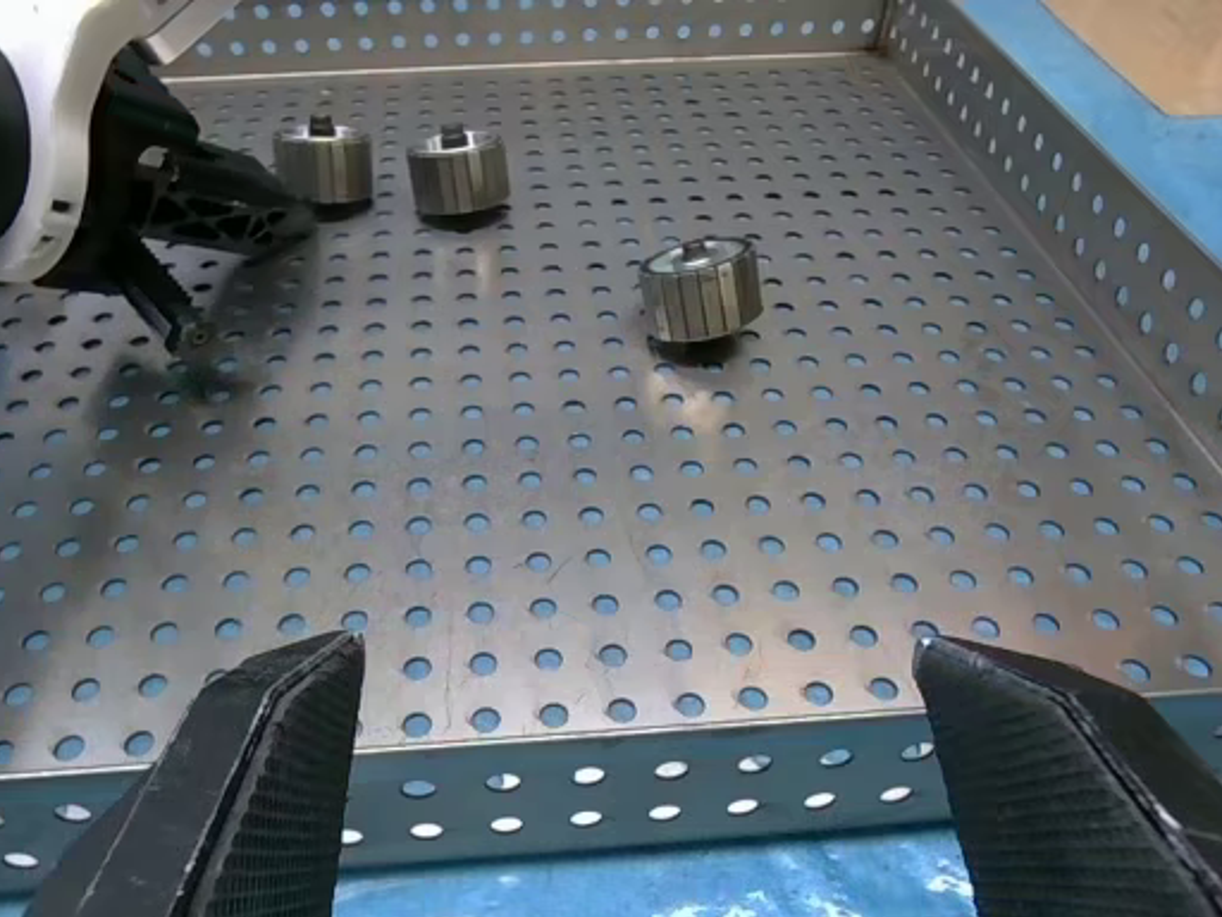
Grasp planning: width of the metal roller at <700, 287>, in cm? 3.4cm
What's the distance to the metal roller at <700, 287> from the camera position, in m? 0.275m
